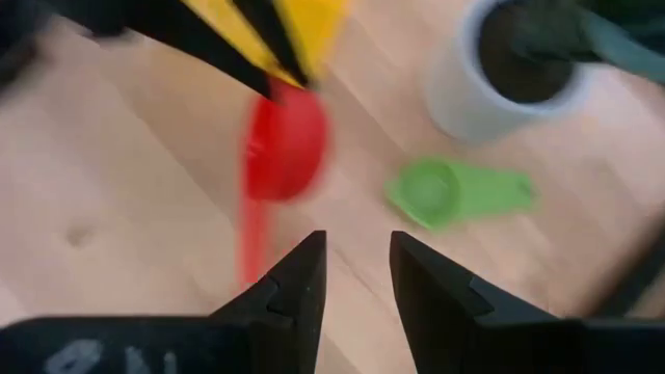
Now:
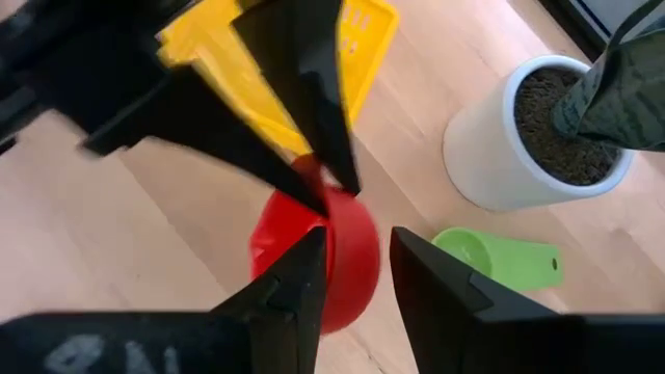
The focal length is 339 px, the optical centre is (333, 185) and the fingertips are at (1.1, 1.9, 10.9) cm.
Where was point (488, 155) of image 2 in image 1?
[454, 84]
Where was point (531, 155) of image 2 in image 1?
[490, 80]
